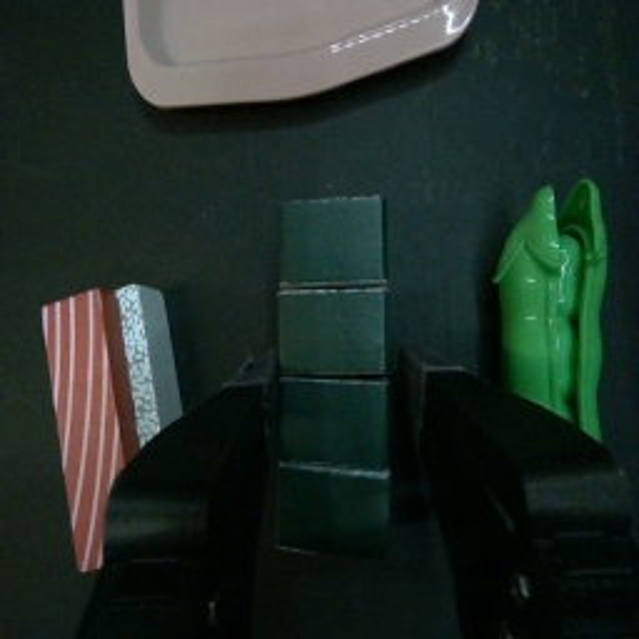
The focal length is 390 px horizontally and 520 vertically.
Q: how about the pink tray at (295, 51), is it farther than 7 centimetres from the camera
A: Yes.
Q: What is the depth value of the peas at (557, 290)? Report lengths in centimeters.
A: 12.9 centimetres.
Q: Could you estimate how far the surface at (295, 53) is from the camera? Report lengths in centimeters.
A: 15.9 centimetres.
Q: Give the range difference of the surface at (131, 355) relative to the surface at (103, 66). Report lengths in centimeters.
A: -3.3 centimetres.
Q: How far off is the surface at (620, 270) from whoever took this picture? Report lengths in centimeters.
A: 14.7 centimetres.
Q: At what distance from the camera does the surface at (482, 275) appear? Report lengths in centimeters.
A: 15.3 centimetres.
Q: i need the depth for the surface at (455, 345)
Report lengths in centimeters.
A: 15.2 centimetres.
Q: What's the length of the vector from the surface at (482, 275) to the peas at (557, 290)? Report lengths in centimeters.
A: 2.9 centimetres.
